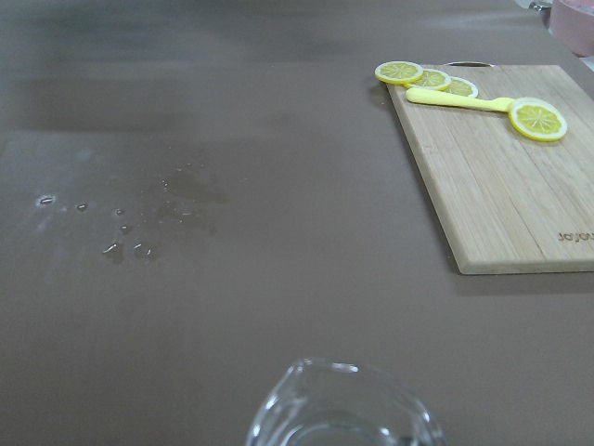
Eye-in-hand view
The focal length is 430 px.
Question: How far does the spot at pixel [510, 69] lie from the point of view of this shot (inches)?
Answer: Roughly 22.1 inches

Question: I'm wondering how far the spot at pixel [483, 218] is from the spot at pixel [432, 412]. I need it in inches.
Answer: Roughly 6.8 inches

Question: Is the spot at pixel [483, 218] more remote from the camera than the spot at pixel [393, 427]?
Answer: Yes

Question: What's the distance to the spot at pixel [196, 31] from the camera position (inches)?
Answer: Roughly 25.7 inches

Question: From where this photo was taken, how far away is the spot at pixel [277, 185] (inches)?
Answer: Roughly 16.2 inches

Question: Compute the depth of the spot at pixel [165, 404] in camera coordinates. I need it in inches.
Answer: Roughly 10.5 inches

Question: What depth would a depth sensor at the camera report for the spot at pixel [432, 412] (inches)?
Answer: Roughly 10.6 inches

